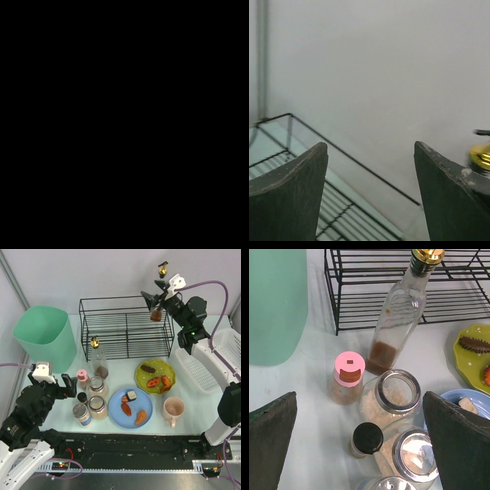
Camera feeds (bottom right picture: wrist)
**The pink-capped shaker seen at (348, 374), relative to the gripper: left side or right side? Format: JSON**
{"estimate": "left"}

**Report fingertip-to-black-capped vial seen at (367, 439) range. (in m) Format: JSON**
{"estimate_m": 0.153}

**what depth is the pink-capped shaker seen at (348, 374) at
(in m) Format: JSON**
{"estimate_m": 0.321}

